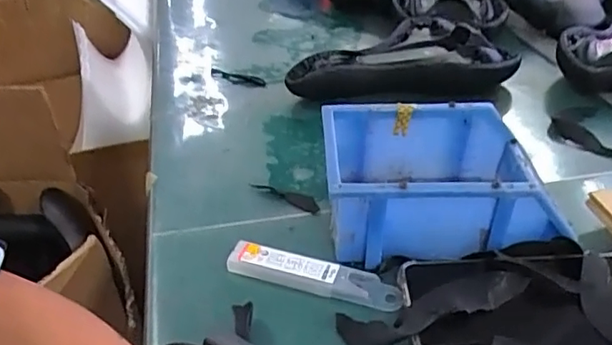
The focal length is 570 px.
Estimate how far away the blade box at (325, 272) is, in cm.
41.3
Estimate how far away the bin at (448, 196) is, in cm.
44.8
